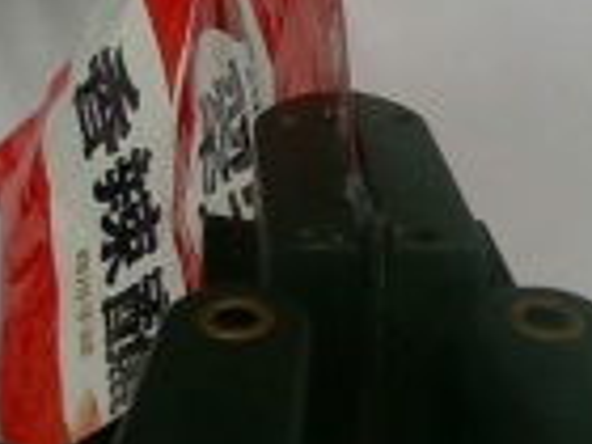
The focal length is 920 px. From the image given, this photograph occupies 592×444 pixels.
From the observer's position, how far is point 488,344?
2.83 inches

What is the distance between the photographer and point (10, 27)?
31.6 cm

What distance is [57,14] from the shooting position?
0.314 m

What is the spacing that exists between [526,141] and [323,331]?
20.5cm

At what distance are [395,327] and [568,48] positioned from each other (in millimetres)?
221

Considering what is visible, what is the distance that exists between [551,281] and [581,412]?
203 mm

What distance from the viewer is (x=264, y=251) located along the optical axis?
0.274 feet

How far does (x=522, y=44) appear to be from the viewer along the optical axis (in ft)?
0.928

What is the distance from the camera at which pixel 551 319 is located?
7.5cm

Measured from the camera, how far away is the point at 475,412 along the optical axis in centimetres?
7.1

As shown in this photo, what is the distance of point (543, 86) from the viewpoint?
10.94 inches

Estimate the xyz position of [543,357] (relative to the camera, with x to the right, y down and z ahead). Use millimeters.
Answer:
(18, 10, 70)

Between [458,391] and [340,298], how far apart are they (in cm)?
1.3

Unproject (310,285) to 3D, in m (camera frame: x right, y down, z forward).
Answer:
(0.001, 0.005, 0.082)

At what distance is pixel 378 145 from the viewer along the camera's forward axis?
0.337 ft

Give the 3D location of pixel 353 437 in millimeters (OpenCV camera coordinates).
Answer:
(5, 19, 86)
